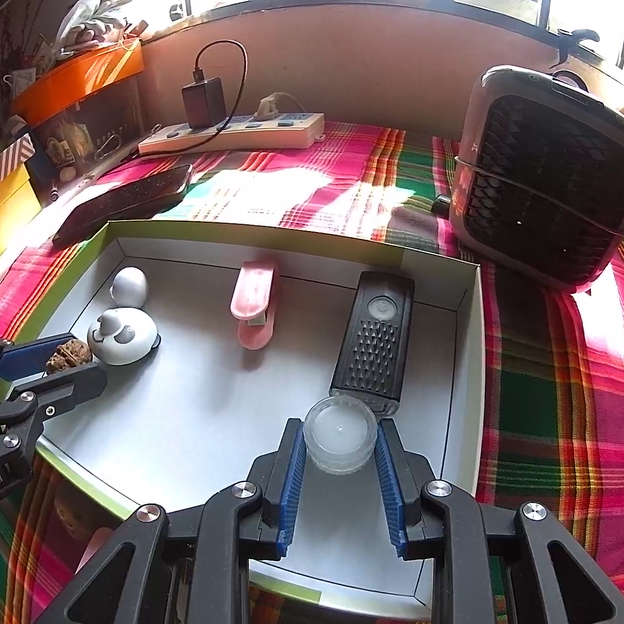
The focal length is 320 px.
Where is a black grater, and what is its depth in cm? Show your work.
Position in the image: (369, 371)
Opposite edges: (344, 337), (407, 349)
Size in pixels = sqrt((407 - 344)^2 + (349 - 337)^2) = 64 px
Real size ≈ 2.7 cm
Distance = focal length * real size / size in pixels = 320 * 2.7 / 64 = 13.5 cm
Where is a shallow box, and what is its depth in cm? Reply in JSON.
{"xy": [178, 425], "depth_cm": 13.2}
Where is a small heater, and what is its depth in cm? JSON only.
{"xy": [551, 176], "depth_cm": 12.6}
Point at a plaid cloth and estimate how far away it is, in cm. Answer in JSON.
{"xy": [599, 427], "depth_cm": 13.0}
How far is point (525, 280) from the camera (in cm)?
18.7
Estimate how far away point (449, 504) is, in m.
0.072
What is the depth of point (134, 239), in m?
0.182
